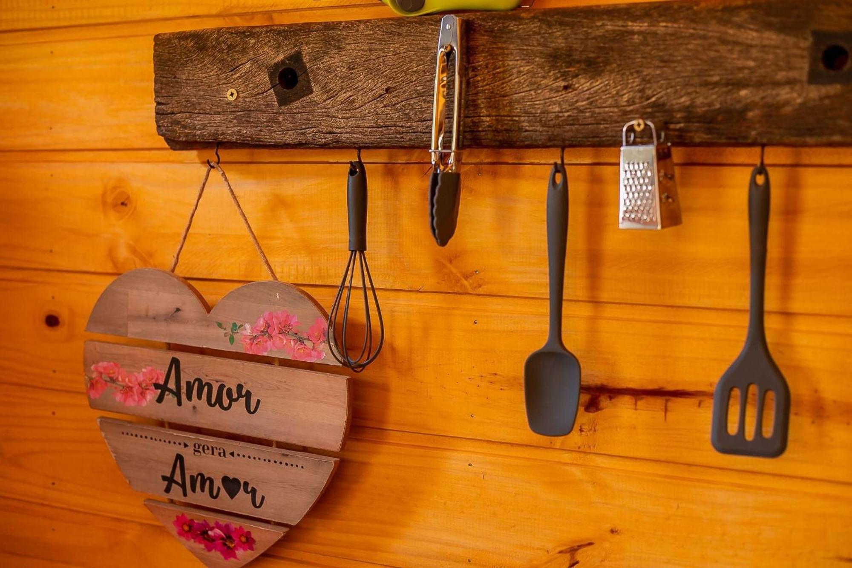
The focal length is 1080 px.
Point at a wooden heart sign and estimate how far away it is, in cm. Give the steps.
Position in the image: (216, 407)
Edges: (147, 269), (280, 534)
Span in pixels = √((280 - 147)² + (534 - 269)²) = 297 px
Actual span ≈ 29.1 cm
Depth = focal length × actual span / span in pixels = 1080 × 29.1 / 297 = 105.8 cm
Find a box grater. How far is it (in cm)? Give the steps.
Position in the image: (646, 182)
Edges: (639, 119), (651, 228)
Span in pixels = √((651 - 639)² + (228 - 119)²) = 110 px
Actual span ≈ 8.8 cm
Depth = focal length × actual span / span in pixels = 1080 × 8.8 / 110 = 86.4 cm
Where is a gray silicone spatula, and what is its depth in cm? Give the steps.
Position in the image: (754, 351)
Edges: (749, 454), (761, 160)
Span in pixels = √((761 - 749)² + (454 - 160)²) = 294 px
Actual span ≈ 24.0 cm
Depth = focal length × actual span / span in pixels = 1080 × 24.0 / 294 = 88.2 cm
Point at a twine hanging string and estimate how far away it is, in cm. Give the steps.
Position in the image: (239, 211)
Edges: (207, 161), (273, 279)
Span in pixels = √((273 - 207)² + (279 - 161)²) = 135 px
Actual span ≈ 13.2 cm
Depth = focal length × actual span / span in pixels = 1080 × 13.2 / 135 = 105.6 cm
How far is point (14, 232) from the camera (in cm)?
117.1
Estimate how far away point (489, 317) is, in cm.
100.1
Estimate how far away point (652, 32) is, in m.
0.877
